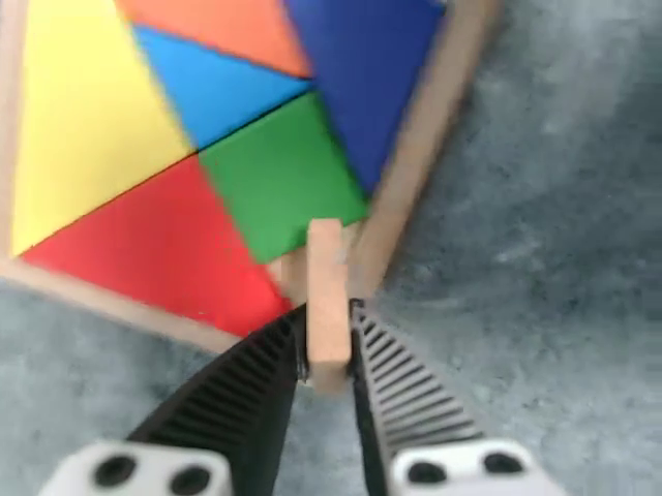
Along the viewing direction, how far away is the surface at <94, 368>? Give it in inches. Approximately 6.8 in.
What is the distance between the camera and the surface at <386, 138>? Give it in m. Approximately 0.120 m.
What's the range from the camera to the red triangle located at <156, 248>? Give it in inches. Approximately 5.5 in.
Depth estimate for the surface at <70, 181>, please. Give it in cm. Approximately 13.8 cm.
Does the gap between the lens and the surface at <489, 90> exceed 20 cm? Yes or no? No.
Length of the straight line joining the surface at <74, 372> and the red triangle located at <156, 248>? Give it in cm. Approximately 7.2 cm.
